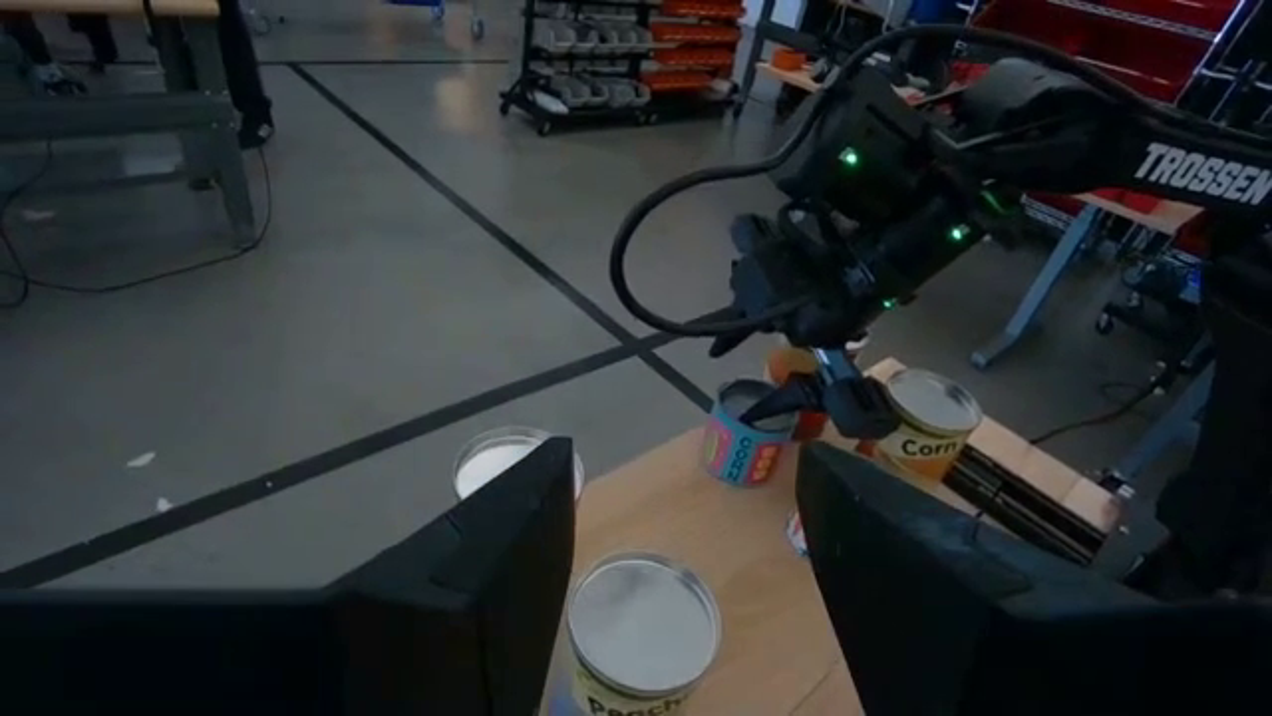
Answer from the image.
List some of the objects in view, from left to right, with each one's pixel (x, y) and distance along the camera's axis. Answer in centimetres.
- metal can: [485, 456], 34.6 cm
- black shelf rack: [627, 64], 466.7 cm
- metal can: [642, 631], 27.9 cm
- orange storage bin: [652, 80], 478.3 cm
- orange storage bin: [662, 30], 467.8 cm
- orange storage bin: [670, 58], 485.1 cm
- wooden workbench: [780, 655], 38.6 cm
- orange storage bin: [784, 58], 324.8 cm

